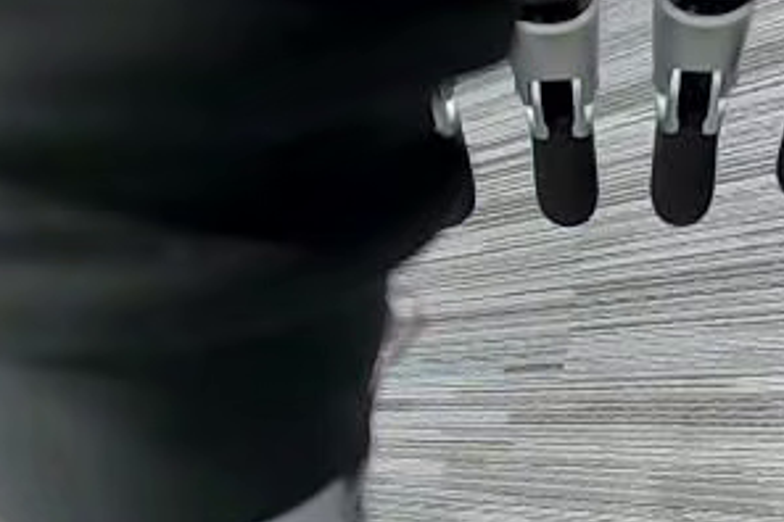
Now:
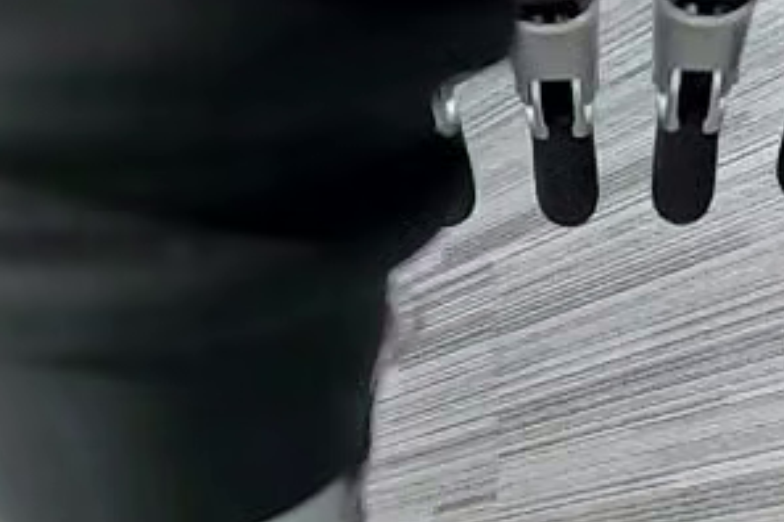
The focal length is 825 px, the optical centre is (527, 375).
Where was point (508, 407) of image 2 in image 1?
[586, 282]
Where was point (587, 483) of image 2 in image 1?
[654, 371]
